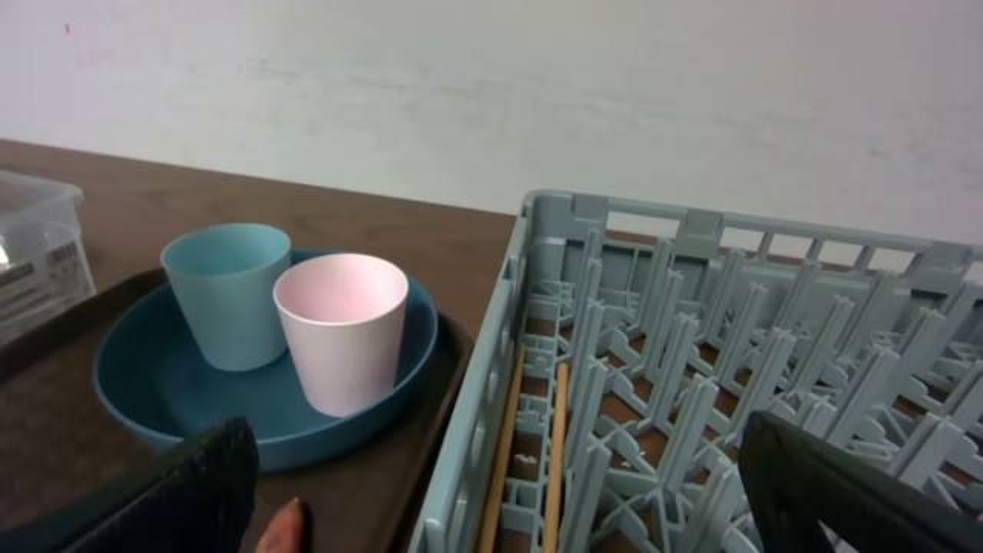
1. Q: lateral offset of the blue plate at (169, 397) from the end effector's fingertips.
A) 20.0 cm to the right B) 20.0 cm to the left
B
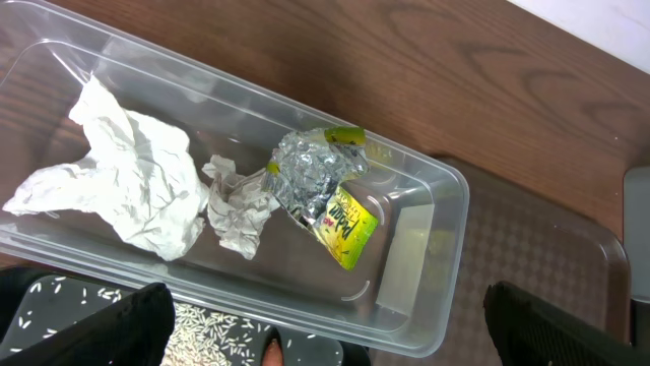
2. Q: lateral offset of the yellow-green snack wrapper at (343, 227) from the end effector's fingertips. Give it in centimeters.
1.5 cm to the right
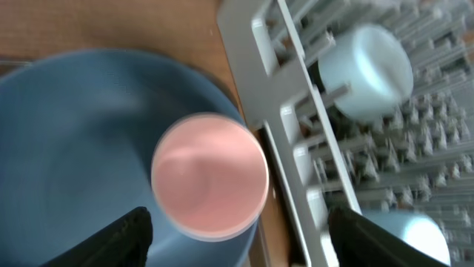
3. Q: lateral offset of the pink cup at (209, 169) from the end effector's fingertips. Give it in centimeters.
1.8 cm to the left
